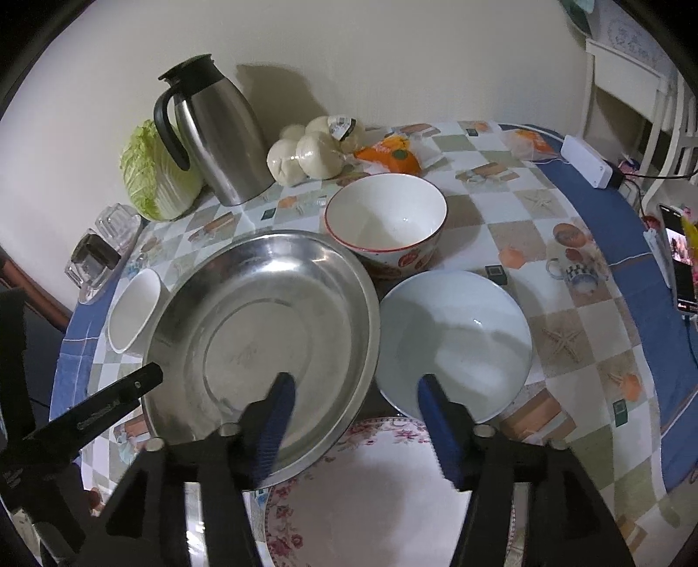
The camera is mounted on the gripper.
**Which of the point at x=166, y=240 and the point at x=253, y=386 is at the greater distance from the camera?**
the point at x=166, y=240

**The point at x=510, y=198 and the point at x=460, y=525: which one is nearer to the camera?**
the point at x=460, y=525

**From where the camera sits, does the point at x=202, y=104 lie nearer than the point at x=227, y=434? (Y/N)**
N

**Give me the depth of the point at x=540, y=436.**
15.9cm

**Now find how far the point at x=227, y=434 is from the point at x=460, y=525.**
18.1cm

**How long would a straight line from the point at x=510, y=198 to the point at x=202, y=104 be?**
45.1cm

